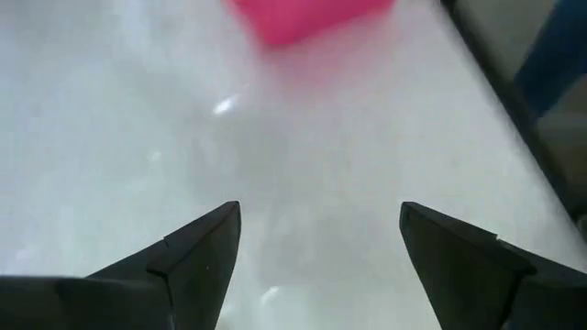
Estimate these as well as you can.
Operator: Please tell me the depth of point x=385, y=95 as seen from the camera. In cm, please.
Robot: 22.0
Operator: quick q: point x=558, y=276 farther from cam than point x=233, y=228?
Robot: no
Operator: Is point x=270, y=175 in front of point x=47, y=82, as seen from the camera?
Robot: yes
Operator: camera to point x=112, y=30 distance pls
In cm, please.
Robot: 26.0
